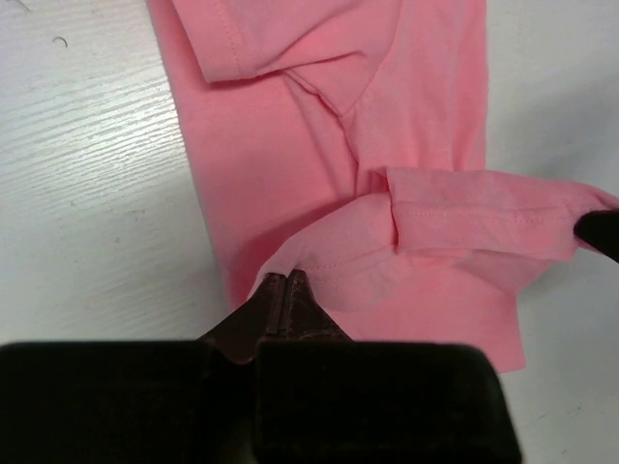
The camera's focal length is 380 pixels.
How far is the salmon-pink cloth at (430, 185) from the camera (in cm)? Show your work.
Physical size ≈ 20.0 cm
Opposite edges: (196, 185), (586, 185)
Size in pixels = 586 − 196 = 390 px
Distance = focal length × physical size ÷ size in pixels = 380 × 20.0 ÷ 390 = 19.5 cm
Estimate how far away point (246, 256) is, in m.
0.21
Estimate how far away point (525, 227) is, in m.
0.19
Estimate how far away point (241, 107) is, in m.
0.20
